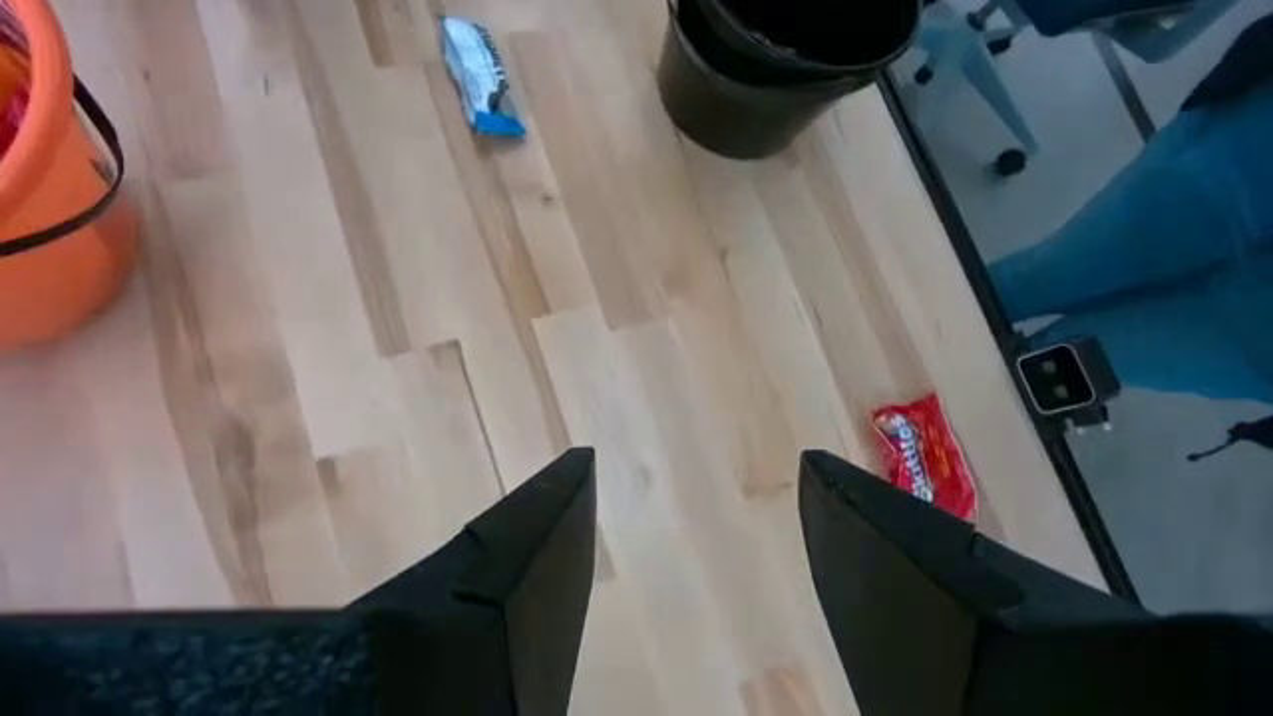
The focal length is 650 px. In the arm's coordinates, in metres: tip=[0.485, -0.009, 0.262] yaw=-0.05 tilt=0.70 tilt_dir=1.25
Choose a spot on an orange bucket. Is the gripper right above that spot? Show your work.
Orange bucket: pixel (68, 219)
Going straight down, the gripper lands at: (558, 545)
Error right in the image ≈ -0.198 m
Error up in the image ≈ 0.109 m
Image right, in the arm's axes = (cos(yaw), sin(yaw)) = (cos(-0.05), sin(-0.05)) = (0.999, -0.050)
Image up, in the arm's axes = (-sin(yaw), cos(yaw)) = (0.050, 0.999)
Move = error right × image right + error up × image up = -0.198 × (0.999, -0.050) + 0.109 × (0.050, 0.999) = (-0.192, 0.119) m
New position = tip + move = (0.485, -0.009) + (-0.192, 0.119) = (0.293, 0.110) m
Length of the move = √((-0.192)² + 0.119²) = 0.226 m
Lined up (within 0.02 m)? 0.226 ≥ 0.02, so no
